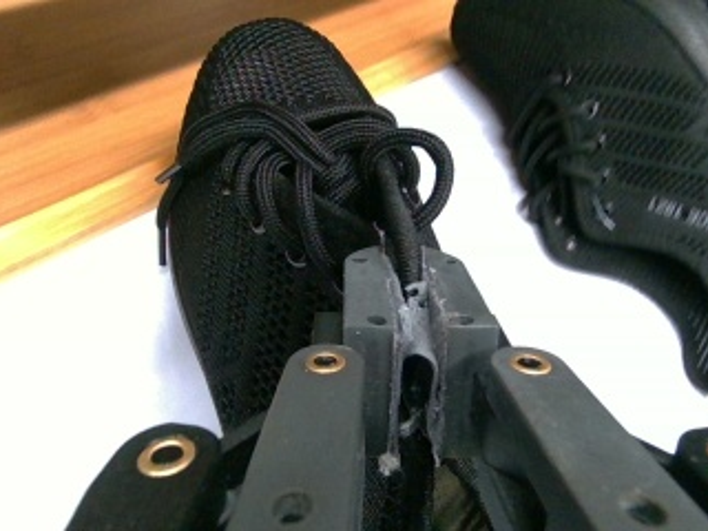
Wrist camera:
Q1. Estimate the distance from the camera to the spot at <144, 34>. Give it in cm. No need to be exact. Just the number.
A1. 30

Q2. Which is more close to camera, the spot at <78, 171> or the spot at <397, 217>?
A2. spot at <397, 217>

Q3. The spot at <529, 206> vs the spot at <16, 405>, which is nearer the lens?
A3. spot at <16, 405>

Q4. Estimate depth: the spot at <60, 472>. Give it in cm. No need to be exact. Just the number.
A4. 18

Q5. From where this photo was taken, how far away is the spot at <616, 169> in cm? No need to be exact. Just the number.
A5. 25

